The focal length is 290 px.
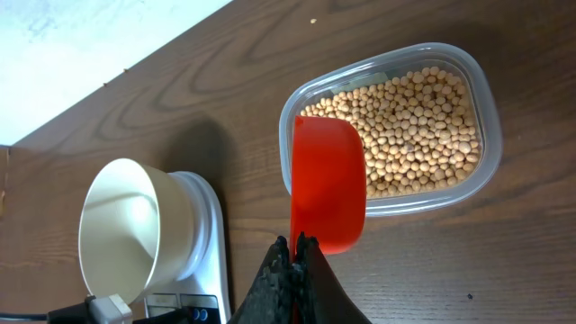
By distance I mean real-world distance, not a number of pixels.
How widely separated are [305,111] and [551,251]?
0.705 ft

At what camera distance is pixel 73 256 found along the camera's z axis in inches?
22.71

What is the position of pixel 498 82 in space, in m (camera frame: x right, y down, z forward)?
(0.178, -0.066, 0.242)

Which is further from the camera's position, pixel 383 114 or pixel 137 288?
pixel 137 288

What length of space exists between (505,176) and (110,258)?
44.4cm

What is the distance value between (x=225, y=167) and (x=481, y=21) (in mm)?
317

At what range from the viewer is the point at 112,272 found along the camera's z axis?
36.6 centimetres

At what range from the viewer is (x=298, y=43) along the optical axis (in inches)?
14.03

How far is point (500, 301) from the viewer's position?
0.222 metres

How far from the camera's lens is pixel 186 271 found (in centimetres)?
35.6

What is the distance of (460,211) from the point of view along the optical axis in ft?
0.801

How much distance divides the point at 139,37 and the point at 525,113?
0.529 metres

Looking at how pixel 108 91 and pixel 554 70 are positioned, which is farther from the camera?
pixel 108 91

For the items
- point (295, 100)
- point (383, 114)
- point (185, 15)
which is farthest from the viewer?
point (185, 15)

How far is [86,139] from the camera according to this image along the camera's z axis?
0.614 metres

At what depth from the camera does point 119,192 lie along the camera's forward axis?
38.7 centimetres

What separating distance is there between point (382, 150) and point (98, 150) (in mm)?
569

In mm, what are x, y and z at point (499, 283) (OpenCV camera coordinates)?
(166, 95, 224)

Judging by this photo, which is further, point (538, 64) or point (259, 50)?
point (259, 50)

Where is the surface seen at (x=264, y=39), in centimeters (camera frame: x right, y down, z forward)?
(-2.8, -16.1, 38.6)

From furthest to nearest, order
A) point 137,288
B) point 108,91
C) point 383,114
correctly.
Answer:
point 108,91
point 137,288
point 383,114

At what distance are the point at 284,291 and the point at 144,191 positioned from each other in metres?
0.376

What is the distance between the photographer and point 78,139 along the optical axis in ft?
2.082
